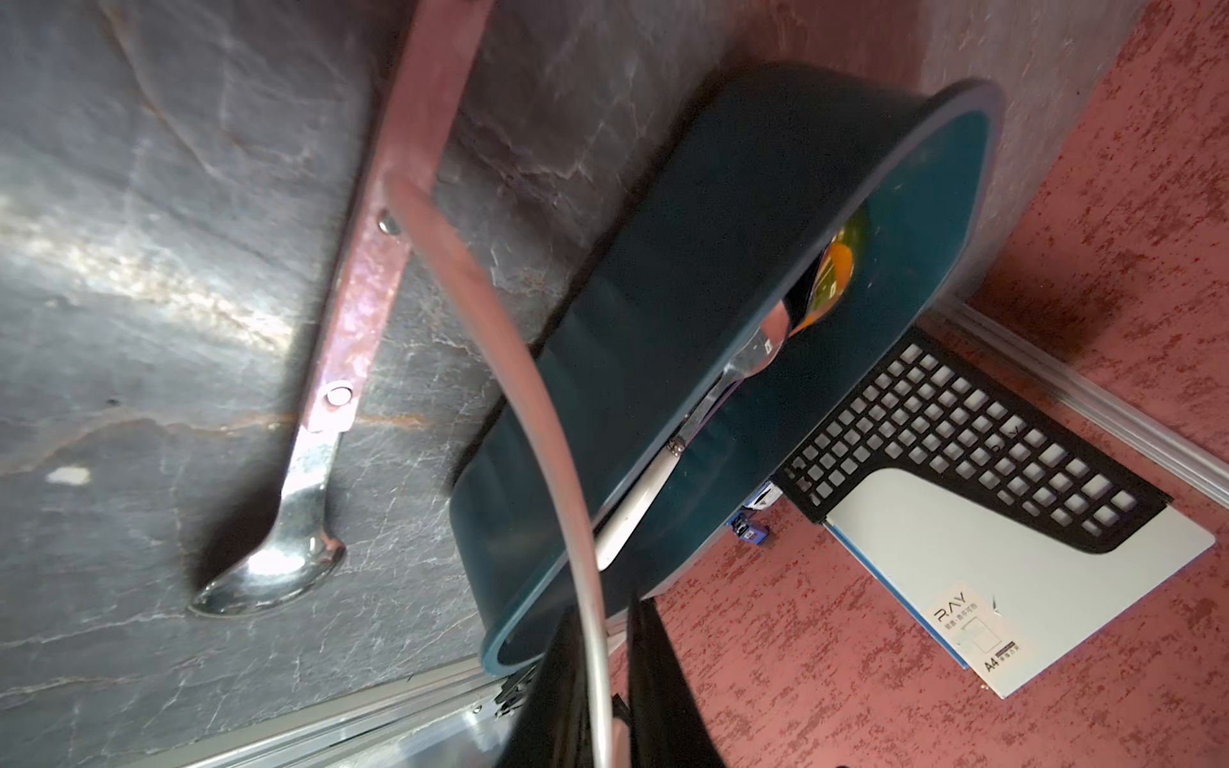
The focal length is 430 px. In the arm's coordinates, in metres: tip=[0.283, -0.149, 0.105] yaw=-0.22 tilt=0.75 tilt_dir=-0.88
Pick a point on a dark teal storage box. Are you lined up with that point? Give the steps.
Dark teal storage box: pixel (804, 142)
Spot straight below the gripper: (442, 357)
Offset right in the image ≈ 0.093 m
Offset up in the image ≈ 0.057 m
Image right, in the arm's axes = (cos(yaw), sin(yaw)) = (cos(-0.22), sin(-0.22)) = (0.976, -0.218)
Image up, in the arm's axes = (-sin(yaw), cos(yaw)) = (0.218, 0.976)
Move = offset right · image right + offset up · image up = 0.093 · (0.976, -0.218) + 0.057 · (0.218, 0.976) = (0.103, 0.035) m
Goal = tip + move = (0.283, -0.149) + (0.103, 0.035) = (0.386, -0.114) m
Length of the move = √(0.103² + 0.035²) = 0.109 m
Lined up (within 0.02 m)? 0.109 ≥ 0.02, so no
